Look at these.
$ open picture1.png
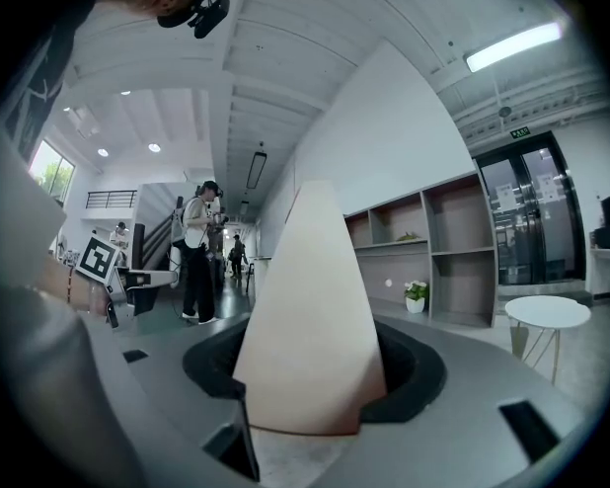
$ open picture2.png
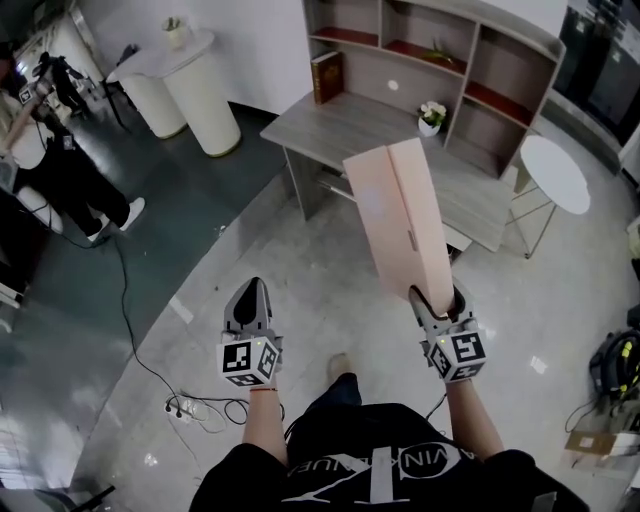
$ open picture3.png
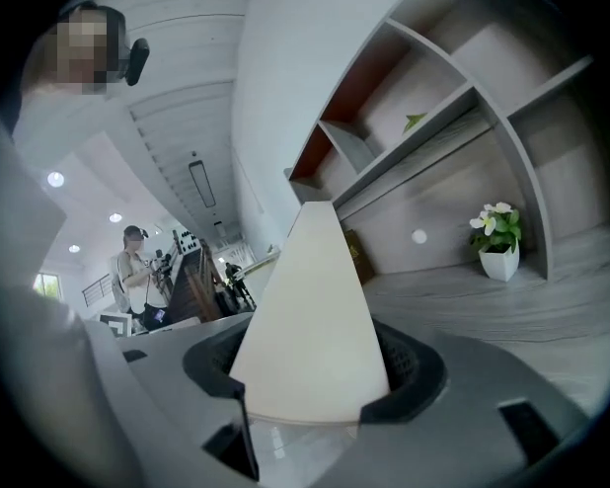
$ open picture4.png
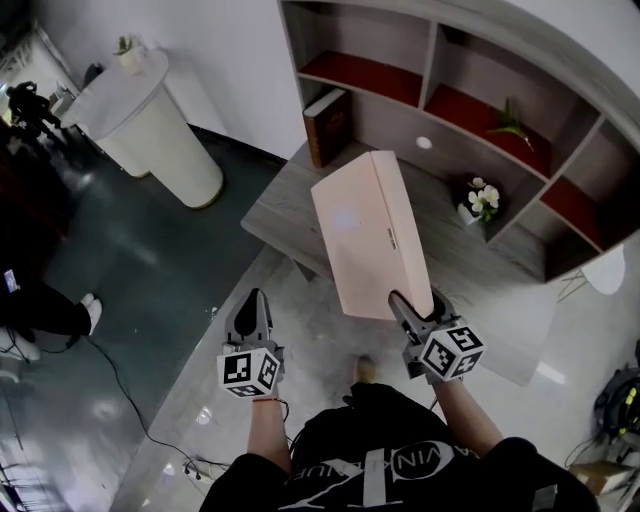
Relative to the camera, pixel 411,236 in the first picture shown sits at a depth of 25 inches.
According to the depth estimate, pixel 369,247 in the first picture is 33 inches from the camera.
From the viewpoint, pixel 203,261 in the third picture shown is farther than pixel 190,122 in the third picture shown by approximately 81 inches.
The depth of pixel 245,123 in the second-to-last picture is 45 inches.
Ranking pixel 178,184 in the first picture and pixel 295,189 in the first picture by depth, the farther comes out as pixel 178,184 in the first picture.
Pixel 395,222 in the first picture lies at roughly 30 inches from the camera.
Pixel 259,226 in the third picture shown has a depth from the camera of 86 inches.
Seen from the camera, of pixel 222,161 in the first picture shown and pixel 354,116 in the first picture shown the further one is pixel 222,161 in the first picture shown.
